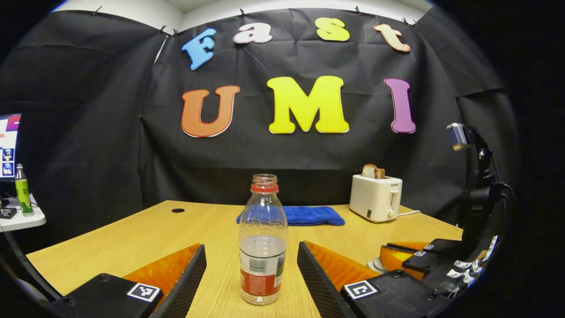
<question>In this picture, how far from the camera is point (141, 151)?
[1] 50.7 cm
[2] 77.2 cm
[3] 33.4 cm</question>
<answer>2</answer>
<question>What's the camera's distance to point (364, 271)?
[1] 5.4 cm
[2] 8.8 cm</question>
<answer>2</answer>
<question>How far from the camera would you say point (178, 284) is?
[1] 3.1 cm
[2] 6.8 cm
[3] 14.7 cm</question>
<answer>2</answer>
